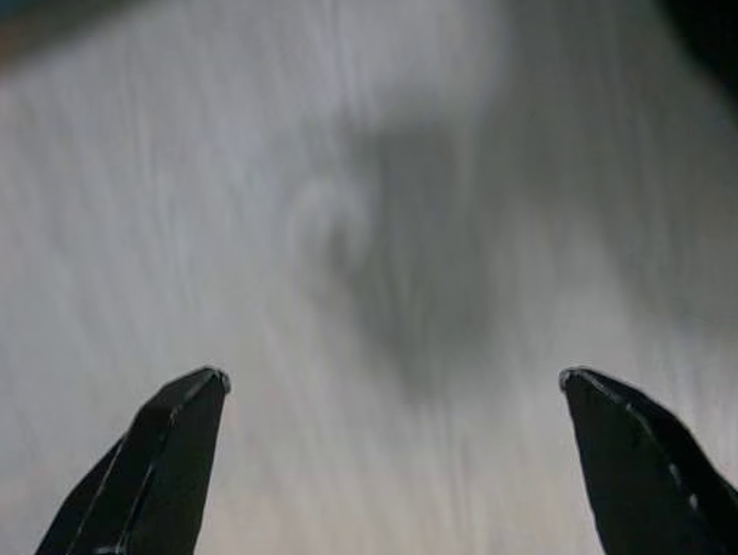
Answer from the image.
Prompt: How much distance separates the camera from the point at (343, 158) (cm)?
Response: 45.9 cm

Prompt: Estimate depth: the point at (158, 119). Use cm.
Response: 52.6 cm

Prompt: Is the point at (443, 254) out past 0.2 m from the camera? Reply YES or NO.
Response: YES

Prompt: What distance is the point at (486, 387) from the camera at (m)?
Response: 0.457 m

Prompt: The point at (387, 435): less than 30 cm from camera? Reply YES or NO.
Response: NO

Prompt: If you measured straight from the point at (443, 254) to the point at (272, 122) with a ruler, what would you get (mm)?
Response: 176 mm

